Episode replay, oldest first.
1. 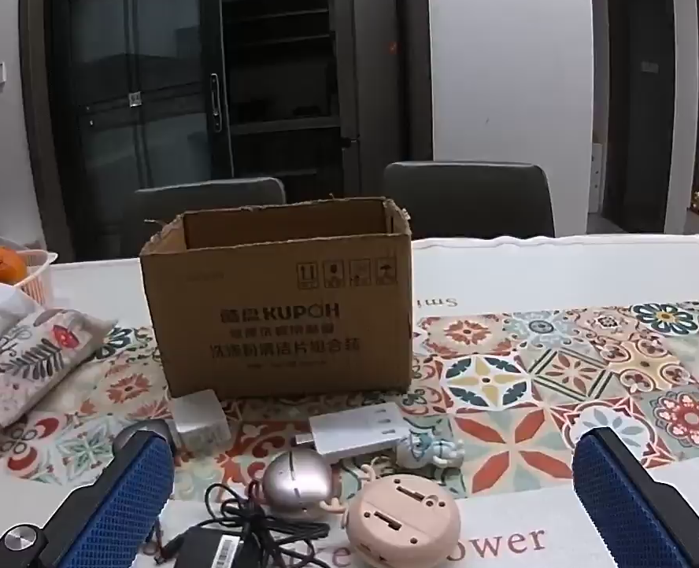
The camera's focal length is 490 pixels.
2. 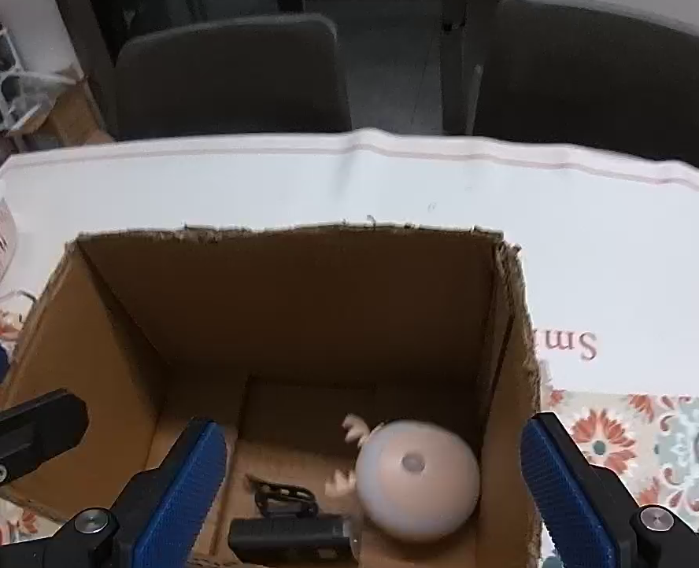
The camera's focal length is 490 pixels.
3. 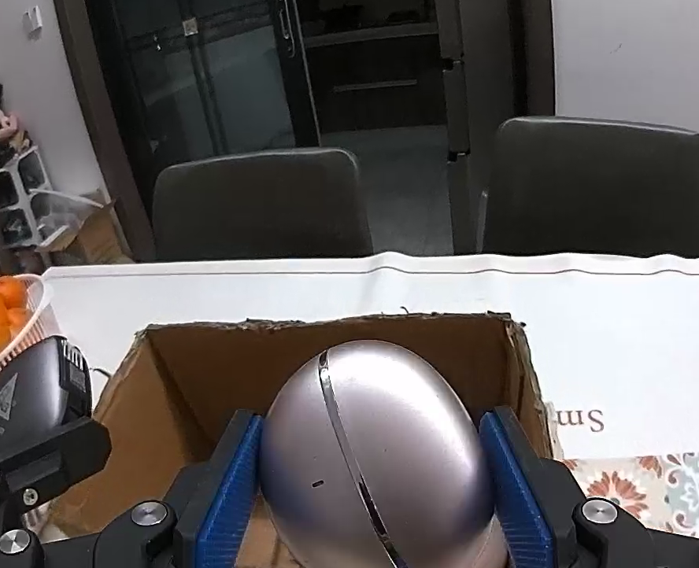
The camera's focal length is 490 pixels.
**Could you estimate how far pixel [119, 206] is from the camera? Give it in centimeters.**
Looking through the camera, pixel [119, 206] is about 172.0 centimetres away.

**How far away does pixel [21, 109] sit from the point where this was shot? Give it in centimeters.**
Along the camera's viewing axis, pixel [21, 109] is 154.1 centimetres out.

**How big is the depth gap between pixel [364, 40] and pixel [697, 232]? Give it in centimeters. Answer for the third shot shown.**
Subtracting the depth of pixel [697, 232] from that of pixel [364, 40] gives 236.3 centimetres.

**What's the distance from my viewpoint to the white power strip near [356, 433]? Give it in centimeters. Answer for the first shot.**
Measured from the camera, the white power strip near [356, 433] is 36.9 centimetres away.

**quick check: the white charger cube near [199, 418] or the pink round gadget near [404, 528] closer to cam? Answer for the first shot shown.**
The white charger cube near [199, 418] and the pink round gadget near [404, 528] differ in depth, and the closer of them is the pink round gadget.

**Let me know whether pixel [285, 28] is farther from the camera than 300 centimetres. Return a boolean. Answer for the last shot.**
False

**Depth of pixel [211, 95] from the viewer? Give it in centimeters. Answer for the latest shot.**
From the look of it, pixel [211, 95] is 151.7 centimetres from the camera.

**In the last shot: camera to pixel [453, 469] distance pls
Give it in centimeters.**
Pixel [453, 469] lies at roughly 8.6 centimetres from the camera.

